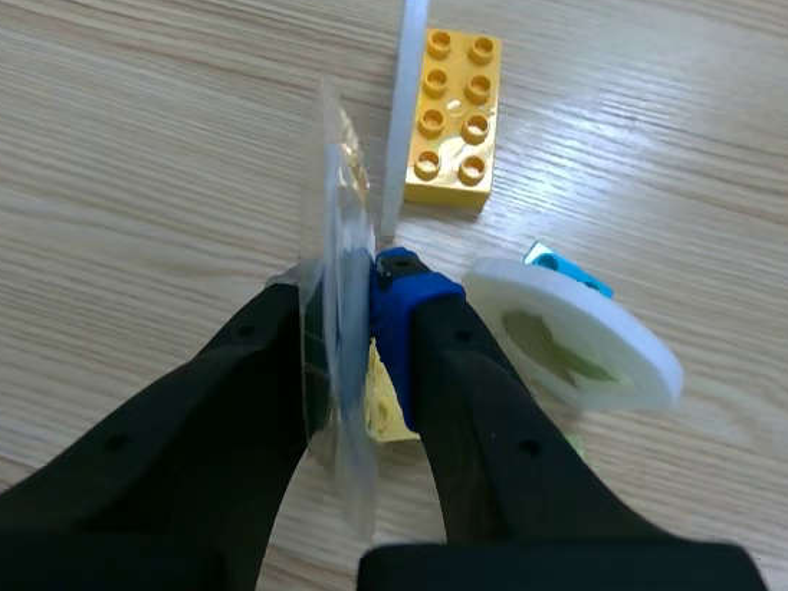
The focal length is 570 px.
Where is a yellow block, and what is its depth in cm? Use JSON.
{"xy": [452, 144], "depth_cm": 20.6}
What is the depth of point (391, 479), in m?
0.20
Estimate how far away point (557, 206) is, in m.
0.23
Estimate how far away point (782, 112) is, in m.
0.24
